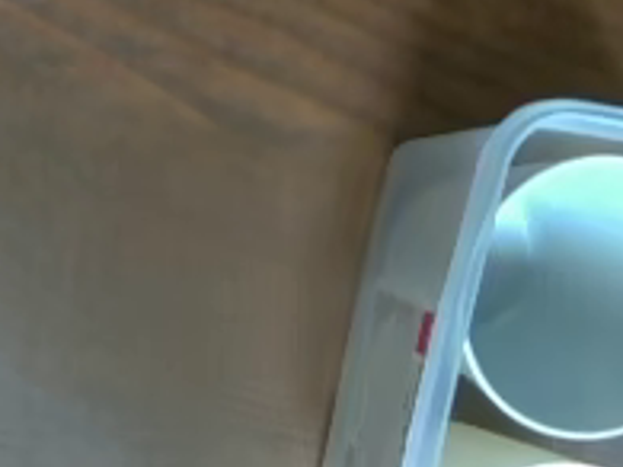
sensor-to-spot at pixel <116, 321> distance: 344 millimetres
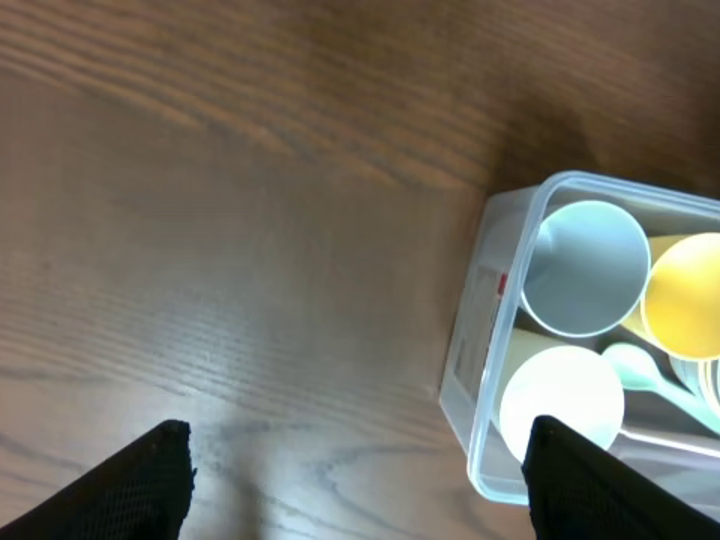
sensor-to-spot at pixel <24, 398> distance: 322 millimetres
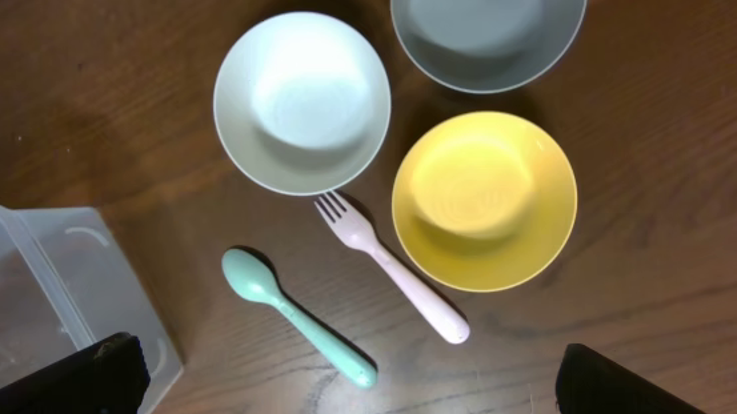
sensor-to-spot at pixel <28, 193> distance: 350 millimetres
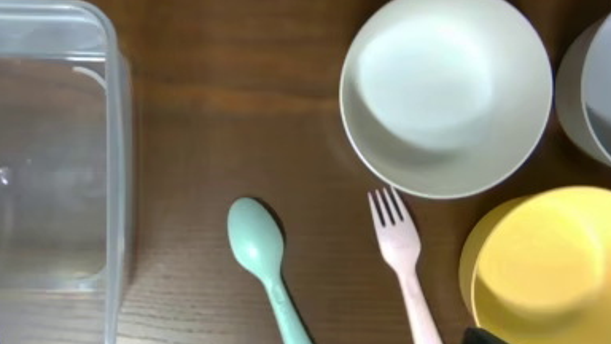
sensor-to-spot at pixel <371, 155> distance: 330 millimetres
